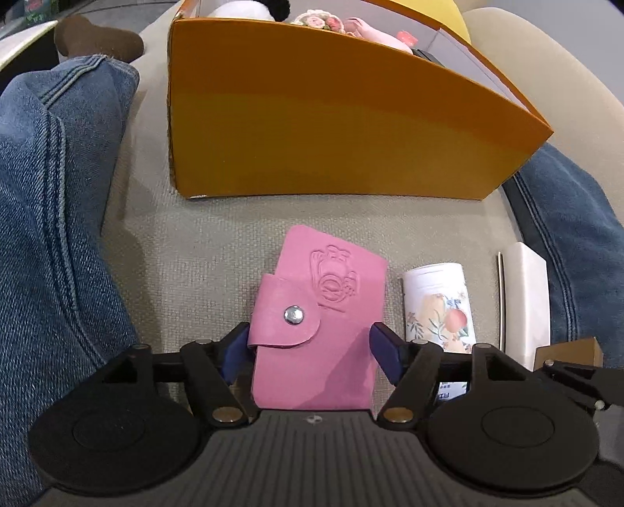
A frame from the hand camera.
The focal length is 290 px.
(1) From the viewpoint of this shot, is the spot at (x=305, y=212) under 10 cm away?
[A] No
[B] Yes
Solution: A
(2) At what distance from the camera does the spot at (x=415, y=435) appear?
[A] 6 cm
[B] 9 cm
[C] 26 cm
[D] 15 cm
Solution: A
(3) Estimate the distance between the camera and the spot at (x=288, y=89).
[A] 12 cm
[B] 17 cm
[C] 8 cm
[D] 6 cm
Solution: A
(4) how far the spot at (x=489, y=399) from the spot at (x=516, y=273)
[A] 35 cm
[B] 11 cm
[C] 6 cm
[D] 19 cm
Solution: D
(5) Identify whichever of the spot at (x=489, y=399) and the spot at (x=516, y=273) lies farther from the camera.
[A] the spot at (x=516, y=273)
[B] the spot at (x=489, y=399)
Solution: A
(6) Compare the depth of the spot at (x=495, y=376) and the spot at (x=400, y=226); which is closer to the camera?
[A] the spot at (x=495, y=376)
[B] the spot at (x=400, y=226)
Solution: A
